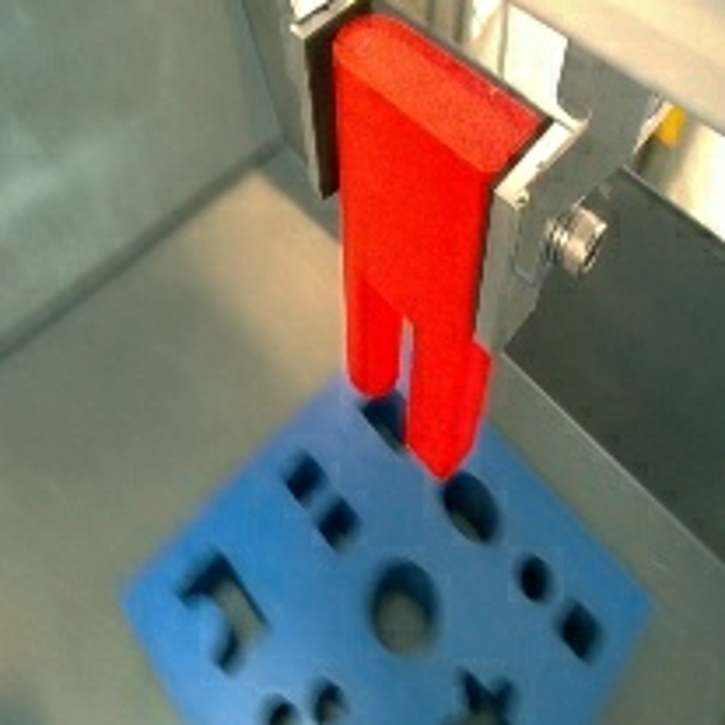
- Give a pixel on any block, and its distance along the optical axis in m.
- (404,271), 0.141 m
